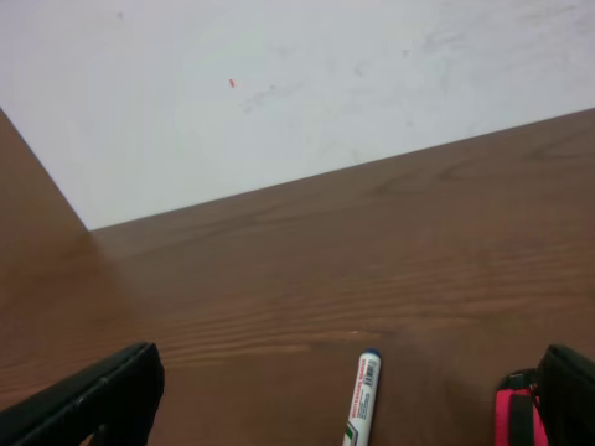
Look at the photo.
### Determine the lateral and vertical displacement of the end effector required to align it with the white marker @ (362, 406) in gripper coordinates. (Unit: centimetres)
1.2 cm right and 14.9 cm down

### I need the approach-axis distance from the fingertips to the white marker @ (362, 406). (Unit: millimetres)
110 mm

